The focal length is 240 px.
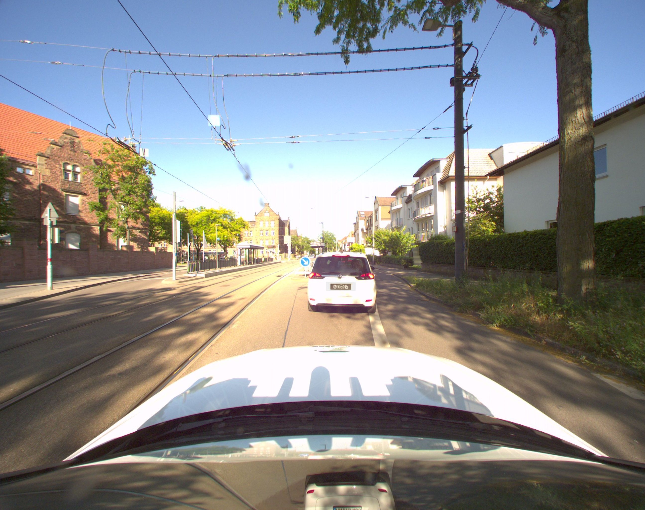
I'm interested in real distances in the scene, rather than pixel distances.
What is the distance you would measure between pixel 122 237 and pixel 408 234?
38.1 metres

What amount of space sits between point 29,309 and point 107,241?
34.2 metres

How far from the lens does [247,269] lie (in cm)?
2770

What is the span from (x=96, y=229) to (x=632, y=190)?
1941 inches

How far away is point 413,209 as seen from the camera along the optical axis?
31101mm

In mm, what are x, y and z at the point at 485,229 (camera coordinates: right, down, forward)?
(10553, -1595, 16100)

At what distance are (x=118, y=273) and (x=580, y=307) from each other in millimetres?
29684

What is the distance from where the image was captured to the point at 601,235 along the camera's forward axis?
687cm

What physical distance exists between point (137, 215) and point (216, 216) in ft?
68.8

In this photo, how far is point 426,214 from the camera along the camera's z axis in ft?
86.6

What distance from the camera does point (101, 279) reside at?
16720mm

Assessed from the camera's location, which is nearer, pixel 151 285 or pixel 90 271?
pixel 151 285

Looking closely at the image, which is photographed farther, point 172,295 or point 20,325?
point 172,295

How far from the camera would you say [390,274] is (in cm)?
1885

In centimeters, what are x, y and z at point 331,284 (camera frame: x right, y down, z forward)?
(11, 76, 596)

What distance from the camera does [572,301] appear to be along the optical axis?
4557 mm

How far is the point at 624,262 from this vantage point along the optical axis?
21.4ft

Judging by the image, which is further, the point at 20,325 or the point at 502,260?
the point at 502,260

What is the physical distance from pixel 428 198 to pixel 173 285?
82.2ft

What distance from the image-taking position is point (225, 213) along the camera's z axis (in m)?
53.9

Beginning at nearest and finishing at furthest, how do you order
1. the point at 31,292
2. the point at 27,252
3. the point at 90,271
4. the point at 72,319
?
the point at 72,319, the point at 31,292, the point at 27,252, the point at 90,271

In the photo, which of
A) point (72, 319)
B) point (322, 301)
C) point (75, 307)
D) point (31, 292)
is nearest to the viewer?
point (322, 301)

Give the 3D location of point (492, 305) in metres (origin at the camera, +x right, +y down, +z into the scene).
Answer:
(4.00, 1.24, 5.85)
